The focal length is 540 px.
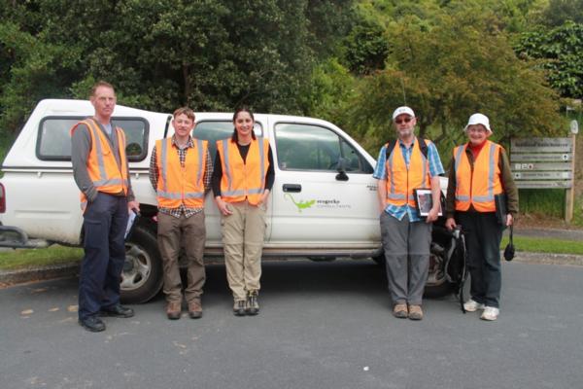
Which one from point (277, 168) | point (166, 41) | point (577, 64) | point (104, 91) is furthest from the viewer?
point (577, 64)

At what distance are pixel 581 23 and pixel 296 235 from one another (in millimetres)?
13615

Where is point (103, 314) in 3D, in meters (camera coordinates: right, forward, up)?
(-1.79, 5.12, -1.14)

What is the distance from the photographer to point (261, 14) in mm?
10289

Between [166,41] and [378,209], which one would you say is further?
[166,41]

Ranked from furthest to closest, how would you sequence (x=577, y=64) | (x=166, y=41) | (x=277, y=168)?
(x=577, y=64)
(x=166, y=41)
(x=277, y=168)

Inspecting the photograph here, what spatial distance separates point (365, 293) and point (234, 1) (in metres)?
6.53

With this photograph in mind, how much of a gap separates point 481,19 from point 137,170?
23.8ft

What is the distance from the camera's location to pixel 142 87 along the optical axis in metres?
10.8

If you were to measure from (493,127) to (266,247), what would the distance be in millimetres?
6368

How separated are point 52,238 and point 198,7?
5.69 meters

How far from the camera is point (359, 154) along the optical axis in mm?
5777

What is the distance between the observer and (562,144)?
11023mm

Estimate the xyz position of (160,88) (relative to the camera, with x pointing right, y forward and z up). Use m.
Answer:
(-2.62, 10.77, 2.11)

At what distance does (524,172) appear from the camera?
11156mm

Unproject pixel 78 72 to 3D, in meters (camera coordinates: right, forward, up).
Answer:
(-4.58, 11.54, 2.62)

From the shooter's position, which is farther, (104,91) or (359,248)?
(359,248)

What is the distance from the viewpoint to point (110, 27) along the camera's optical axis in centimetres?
1067

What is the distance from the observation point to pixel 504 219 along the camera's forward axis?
5.15 meters

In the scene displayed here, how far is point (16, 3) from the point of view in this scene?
11945mm

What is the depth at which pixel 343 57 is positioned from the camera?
20.4 meters

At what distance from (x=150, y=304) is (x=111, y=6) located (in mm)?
6934

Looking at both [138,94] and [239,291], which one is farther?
[138,94]
